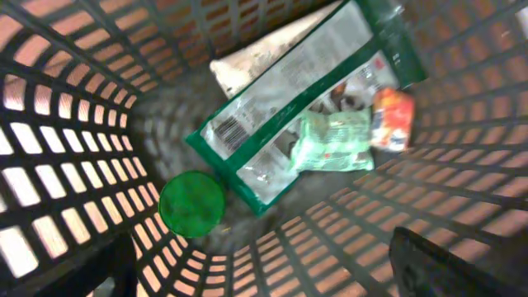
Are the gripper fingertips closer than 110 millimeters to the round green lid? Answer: No
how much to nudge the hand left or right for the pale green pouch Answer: The left/right displacement of the pale green pouch relative to the tool tip is 84 millimeters to the right.
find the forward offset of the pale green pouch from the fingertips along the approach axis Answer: Looking down the gripper's axis, the fingertips are behind the pale green pouch by 222 millimeters.
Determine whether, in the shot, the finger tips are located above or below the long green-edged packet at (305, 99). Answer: In the shot, the finger tips are below the long green-edged packet at (305, 99).
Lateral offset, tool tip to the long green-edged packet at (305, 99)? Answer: The left/right displacement of the long green-edged packet at (305, 99) relative to the tool tip is 52 millimeters to the right.
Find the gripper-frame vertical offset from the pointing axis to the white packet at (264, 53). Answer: In the wrist view, the vertical jog that puts the tool tip in line with the white packet at (264, 53) is 33 millimeters up.
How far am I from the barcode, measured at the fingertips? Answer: Distance from the fingertips to the barcode: 247 millimeters.
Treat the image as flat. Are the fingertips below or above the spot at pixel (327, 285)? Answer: The fingertips appear above the spot at pixel (327, 285) in the image.
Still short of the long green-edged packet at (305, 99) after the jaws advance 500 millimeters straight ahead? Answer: No
